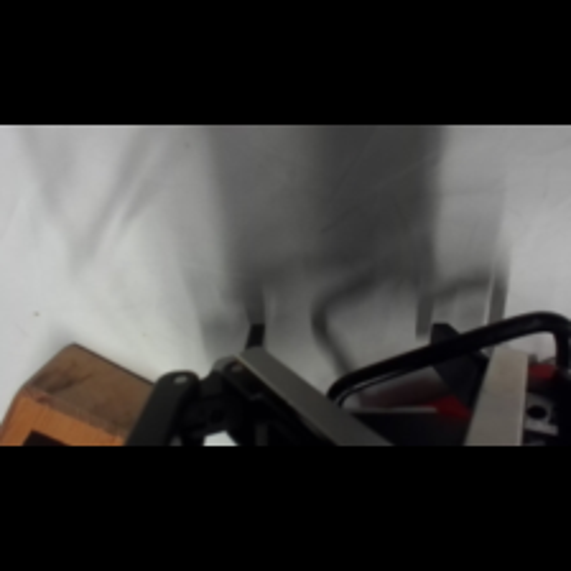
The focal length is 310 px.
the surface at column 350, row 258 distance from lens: 15.5 cm.
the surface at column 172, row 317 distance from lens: 16.7 cm.
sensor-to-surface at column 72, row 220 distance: 14.6 cm.
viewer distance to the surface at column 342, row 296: 16.3 cm.
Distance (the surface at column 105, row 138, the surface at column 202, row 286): 7.7 cm.
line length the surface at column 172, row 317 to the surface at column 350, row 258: 10.0 cm.
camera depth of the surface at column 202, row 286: 16.0 cm.
